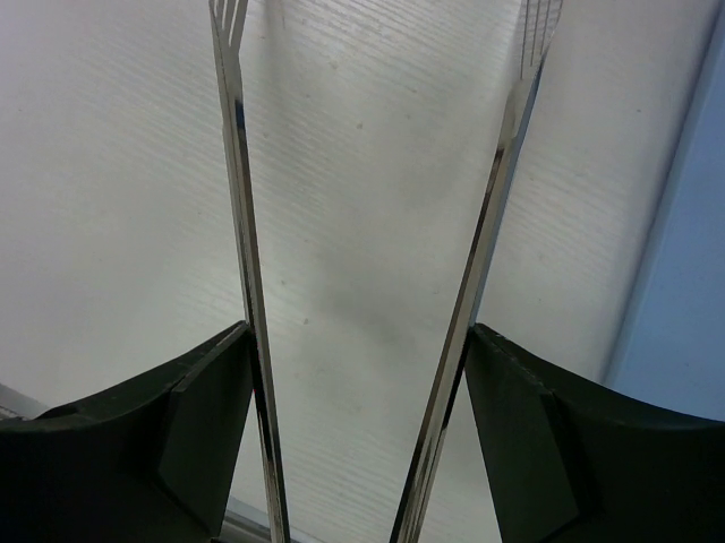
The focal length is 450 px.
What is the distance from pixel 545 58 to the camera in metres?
0.17

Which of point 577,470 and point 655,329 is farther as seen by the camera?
point 655,329

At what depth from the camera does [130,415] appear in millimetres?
74

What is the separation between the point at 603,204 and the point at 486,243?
49 mm

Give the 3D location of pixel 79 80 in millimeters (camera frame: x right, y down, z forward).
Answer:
(-117, -80, 186)

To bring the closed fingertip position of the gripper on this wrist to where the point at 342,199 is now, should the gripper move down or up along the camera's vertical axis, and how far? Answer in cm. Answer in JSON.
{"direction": "up", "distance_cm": 5.0}

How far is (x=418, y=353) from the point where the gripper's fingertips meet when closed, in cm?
6.2

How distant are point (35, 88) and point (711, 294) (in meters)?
0.30

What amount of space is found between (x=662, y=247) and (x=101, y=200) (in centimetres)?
24.0

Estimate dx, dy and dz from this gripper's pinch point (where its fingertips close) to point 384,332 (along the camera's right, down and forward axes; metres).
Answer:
(0.012, 0.007, 0.052)

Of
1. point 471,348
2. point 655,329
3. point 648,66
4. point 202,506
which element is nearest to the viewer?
point 202,506

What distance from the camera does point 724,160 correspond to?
171 millimetres

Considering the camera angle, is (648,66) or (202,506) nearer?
(202,506)

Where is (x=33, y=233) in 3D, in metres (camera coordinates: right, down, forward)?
(-0.149, -0.017, 0.203)

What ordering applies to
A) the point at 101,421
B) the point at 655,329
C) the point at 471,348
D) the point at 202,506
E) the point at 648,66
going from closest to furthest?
the point at 101,421 → the point at 202,506 → the point at 471,348 → the point at 648,66 → the point at 655,329

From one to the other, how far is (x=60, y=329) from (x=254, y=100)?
144mm

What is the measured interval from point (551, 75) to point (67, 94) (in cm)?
19.9

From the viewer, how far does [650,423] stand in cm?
6.4

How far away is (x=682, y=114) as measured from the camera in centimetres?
17.1

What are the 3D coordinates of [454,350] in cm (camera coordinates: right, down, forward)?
(4.3, 3.6, 20.0)

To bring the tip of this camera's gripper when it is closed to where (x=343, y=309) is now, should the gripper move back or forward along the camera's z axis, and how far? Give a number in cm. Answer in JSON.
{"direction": "forward", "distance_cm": 5.1}

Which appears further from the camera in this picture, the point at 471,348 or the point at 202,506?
the point at 471,348

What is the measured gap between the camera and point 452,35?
171mm

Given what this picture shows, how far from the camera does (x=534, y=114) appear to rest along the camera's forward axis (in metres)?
0.17

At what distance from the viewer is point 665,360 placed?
19.3cm

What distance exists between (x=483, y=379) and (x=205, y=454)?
0.07 meters

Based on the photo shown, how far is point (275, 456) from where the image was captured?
0.723ft
